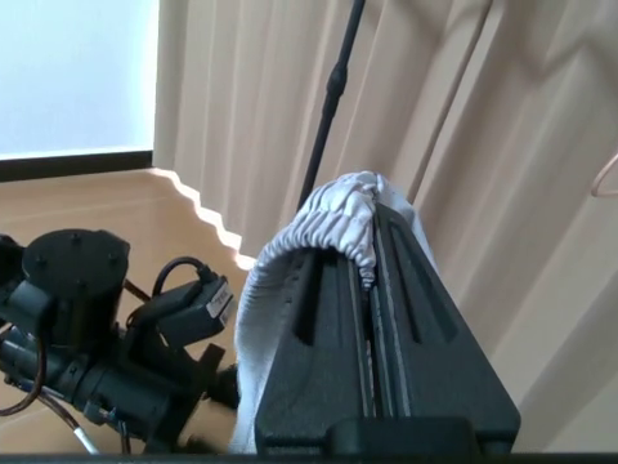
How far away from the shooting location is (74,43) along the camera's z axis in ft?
4.924

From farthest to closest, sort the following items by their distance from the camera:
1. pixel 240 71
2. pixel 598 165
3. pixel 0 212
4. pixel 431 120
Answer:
pixel 0 212 → pixel 240 71 → pixel 431 120 → pixel 598 165

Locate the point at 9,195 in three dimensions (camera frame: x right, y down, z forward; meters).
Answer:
(-1.037, -0.127, 1.493)

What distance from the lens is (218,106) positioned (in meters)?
1.225

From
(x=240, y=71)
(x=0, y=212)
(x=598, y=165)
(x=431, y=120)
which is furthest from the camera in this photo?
(x=0, y=212)

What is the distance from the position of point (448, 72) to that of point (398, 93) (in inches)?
3.65

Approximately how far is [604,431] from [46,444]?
107.5cm

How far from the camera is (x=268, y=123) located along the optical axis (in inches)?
40.93

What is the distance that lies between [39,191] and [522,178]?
158.3 centimetres

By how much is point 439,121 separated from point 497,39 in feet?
0.515

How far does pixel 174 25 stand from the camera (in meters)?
1.233

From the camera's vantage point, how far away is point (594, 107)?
21.17 inches

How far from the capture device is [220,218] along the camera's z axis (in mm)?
1388

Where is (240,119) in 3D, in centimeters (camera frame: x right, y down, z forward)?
(-17.7, -29.2, 109.9)

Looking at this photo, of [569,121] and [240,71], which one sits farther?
[240,71]

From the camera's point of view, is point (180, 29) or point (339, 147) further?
point (180, 29)

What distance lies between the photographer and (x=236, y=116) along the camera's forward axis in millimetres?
1097

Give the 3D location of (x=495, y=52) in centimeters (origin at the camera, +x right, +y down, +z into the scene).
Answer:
(28.1, -27.1, 62.0)

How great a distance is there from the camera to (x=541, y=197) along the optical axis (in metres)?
0.619

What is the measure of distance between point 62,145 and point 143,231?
1.985 ft

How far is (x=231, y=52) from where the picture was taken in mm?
1152

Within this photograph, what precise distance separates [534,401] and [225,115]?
1.049 m

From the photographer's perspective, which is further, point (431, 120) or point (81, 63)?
point (81, 63)
